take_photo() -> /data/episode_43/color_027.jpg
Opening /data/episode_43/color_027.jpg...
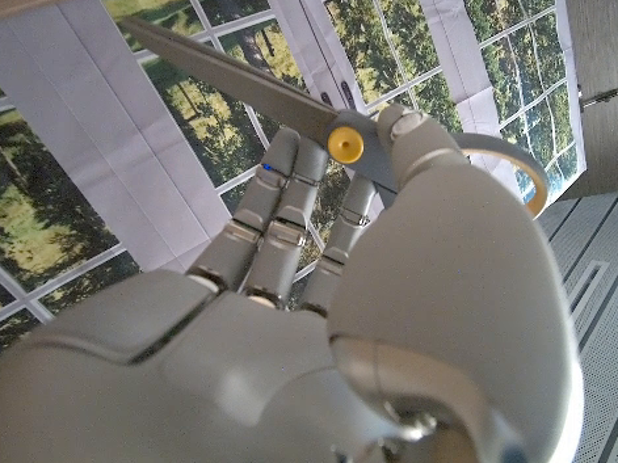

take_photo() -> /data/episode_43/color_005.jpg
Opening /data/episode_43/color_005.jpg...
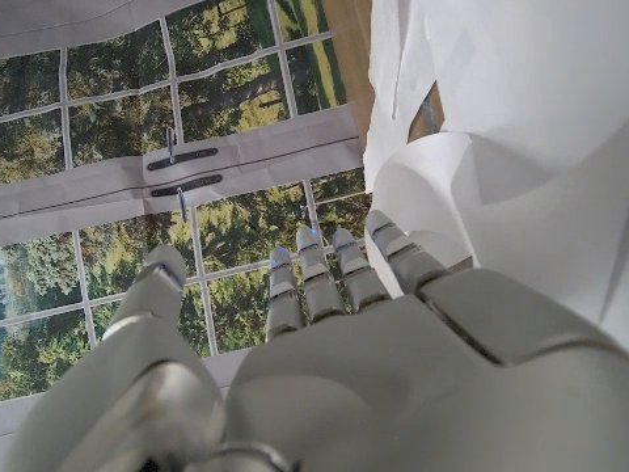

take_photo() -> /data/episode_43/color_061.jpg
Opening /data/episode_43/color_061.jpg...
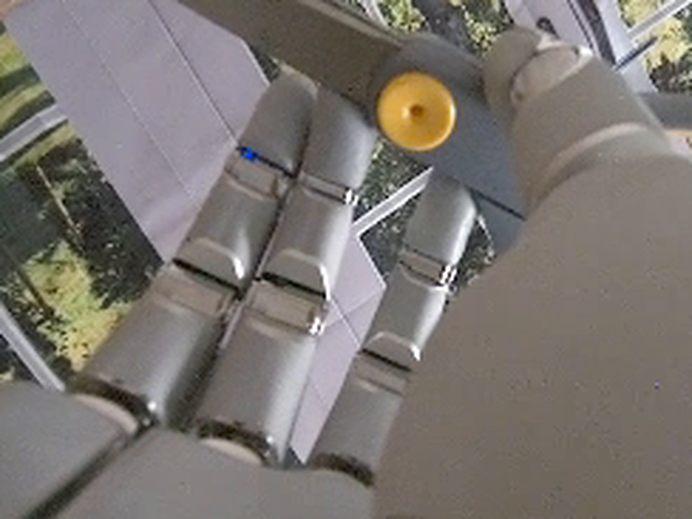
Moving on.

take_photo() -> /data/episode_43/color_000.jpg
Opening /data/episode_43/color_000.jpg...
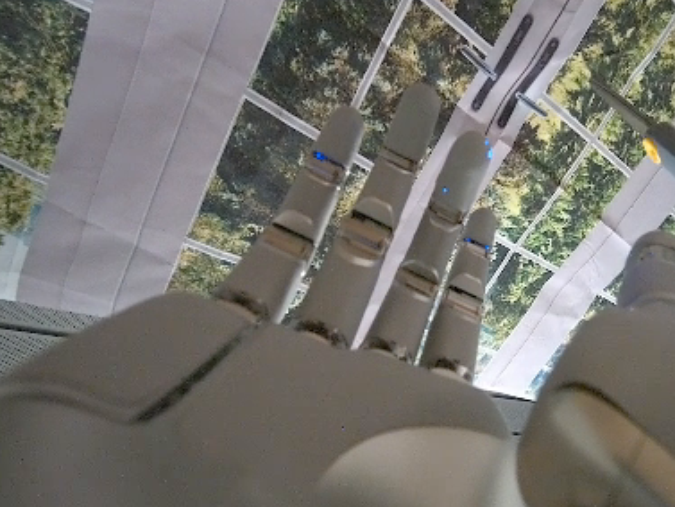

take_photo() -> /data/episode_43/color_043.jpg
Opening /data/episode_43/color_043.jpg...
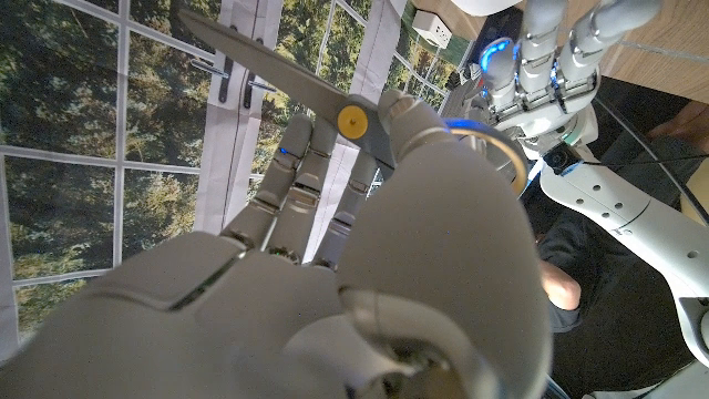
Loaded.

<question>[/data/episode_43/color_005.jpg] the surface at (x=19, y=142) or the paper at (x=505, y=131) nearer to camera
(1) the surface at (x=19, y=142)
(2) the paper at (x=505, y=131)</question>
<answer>(2)</answer>
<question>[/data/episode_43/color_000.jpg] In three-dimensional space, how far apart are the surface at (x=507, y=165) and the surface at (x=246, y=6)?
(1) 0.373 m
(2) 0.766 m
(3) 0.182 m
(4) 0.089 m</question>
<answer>(1)</answer>
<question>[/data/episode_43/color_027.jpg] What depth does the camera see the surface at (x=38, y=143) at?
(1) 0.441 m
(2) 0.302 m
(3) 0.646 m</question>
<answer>(1)</answer>
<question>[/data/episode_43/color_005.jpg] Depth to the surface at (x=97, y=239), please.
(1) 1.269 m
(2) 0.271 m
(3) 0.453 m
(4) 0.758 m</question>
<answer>(3)</answer>
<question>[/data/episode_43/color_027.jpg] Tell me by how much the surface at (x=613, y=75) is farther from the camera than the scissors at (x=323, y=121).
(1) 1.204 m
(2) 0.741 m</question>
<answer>(1)</answer>
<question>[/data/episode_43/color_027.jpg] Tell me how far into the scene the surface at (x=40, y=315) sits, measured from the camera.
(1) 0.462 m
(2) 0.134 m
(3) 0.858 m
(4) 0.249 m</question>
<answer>(1)</answer>
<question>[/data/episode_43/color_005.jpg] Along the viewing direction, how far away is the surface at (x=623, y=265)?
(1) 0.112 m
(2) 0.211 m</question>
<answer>(1)</answer>
